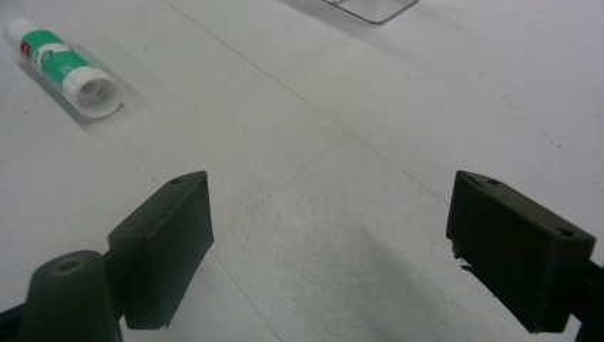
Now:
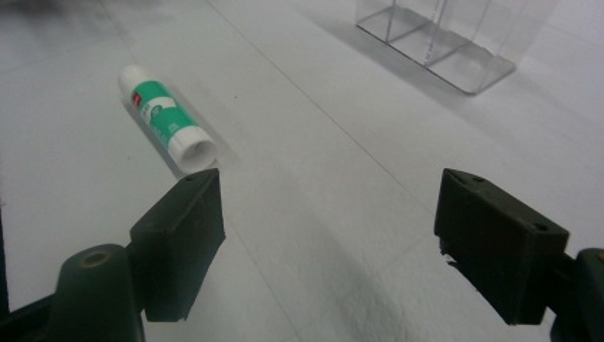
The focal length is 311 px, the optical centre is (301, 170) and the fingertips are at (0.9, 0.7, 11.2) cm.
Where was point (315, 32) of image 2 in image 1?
out of view
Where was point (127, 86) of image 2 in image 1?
[14, 37]
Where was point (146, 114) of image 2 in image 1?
[36, 62]
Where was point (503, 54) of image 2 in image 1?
out of view
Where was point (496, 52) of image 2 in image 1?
out of view
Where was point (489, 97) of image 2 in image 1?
[395, 25]
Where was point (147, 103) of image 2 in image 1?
[36, 51]
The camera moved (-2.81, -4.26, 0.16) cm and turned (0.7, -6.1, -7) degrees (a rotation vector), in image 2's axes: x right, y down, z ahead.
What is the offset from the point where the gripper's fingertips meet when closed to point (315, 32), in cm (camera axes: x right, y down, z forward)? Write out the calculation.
Same point in image 1: out of view, so can't triangulate
Estimated depth ≈ 28.0 cm
Right of the camera ≈ 1.3 cm
Down from the camera ≈ -12.6 cm
From the fingertips = (right, down, depth) - fingertips = (1.3, -12.6, 28.0) - (0.9, 0.7, 11.2) = (0.4, -13.3, 16.8) cm
If I closed now, would that point be between the fingertips? no
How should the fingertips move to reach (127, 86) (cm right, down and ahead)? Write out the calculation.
Same point in image 1: (14, 37)
Lens distortion: small
With the camera's turn undone = (14, 37) rotated by (-0.7, 6.1, 7) degrees = (87, 23)
Parallax in y = 23 - 86 = -63 px
Pixels from centre = 23 - 170 = -147 px
Depth = (focal length * move down - pixels from centre * move ahead) / parallax = (311 * (-4.26) - (-147) * 0.16) / (-63) = (-1324.86 - (-23.52)) / (-63) = -1301.34 / (-63) = 20.7 cm
Right of the camera = (x - centre x) * depth / focal length = (127 - 301) * 20.7 / 311 = -11.6 cm
Down from the camera = (y - centre y) * depth / focal length = (86 - 170) * 20.7 / 311 = -5.6 cm
From the fingertips = (right, down, depth) - fingertips = (-11.6, -5.6, 20.7) - (0.9, 0.7, 11.2) = (-12.5, -6.3, 9.5) cm
If I closed now, would that point be between the fingertips? no
